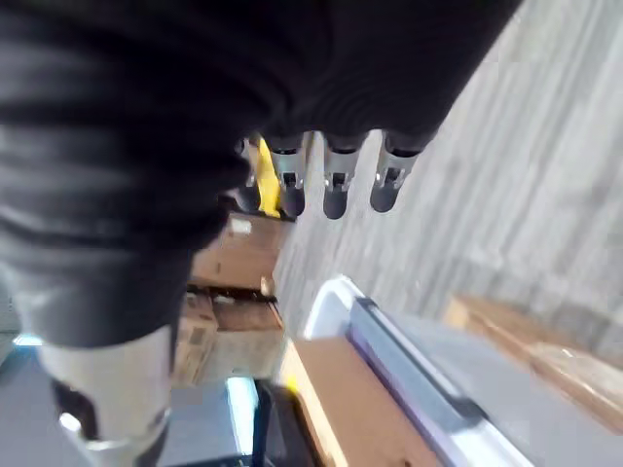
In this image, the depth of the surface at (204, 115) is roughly 6.2 centimeters.
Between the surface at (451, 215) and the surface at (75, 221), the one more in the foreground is the surface at (75, 221).
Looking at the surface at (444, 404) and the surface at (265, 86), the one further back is the surface at (444, 404).
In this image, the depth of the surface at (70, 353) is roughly 7.4 centimeters.
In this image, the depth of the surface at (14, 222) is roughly 6.1 centimeters.
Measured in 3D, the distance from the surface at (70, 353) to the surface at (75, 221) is 3.5 centimeters.
